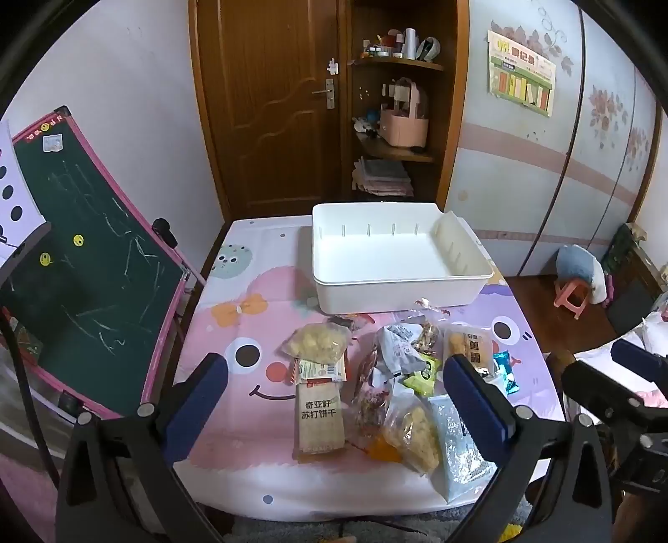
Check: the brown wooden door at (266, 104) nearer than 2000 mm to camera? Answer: Yep.
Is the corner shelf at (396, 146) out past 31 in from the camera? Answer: Yep.
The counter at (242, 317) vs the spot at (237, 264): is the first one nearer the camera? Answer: Yep.
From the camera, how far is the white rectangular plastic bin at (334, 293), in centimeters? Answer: Estimated at 38.8 cm.
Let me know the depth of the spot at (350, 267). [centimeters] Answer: Depth: 52.8 cm.
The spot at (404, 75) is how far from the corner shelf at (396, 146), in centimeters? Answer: About 48.1 cm, straight-line.
